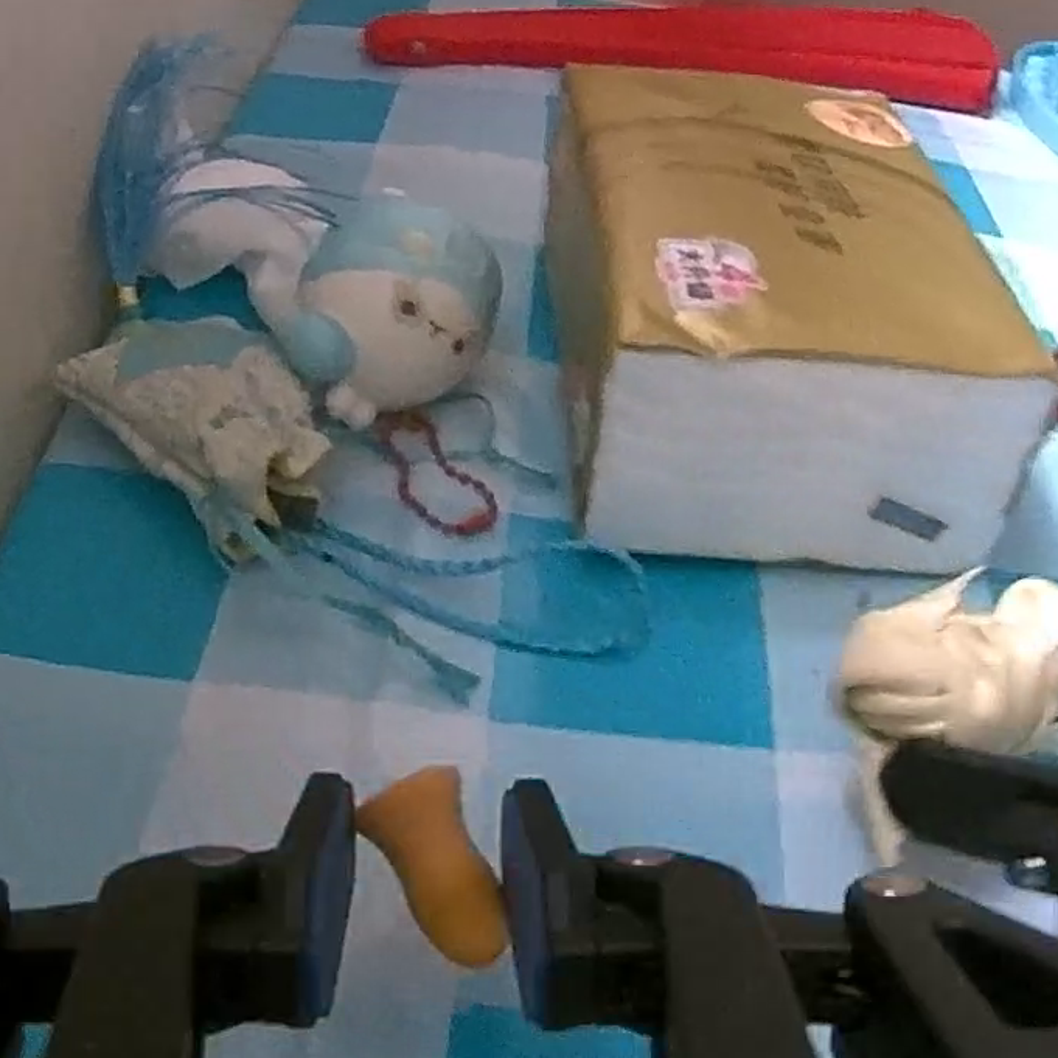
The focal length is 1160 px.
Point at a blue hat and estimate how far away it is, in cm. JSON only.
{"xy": [414, 240], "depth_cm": 25.2}
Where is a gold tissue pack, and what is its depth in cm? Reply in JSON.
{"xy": [772, 295], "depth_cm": 21.3}
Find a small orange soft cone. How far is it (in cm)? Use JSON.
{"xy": [431, 870], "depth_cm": 14.3}
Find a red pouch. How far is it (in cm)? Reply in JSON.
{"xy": [679, 39], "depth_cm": 44.0}
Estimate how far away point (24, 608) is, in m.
0.23
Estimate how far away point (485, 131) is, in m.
0.39
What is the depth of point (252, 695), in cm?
21.8
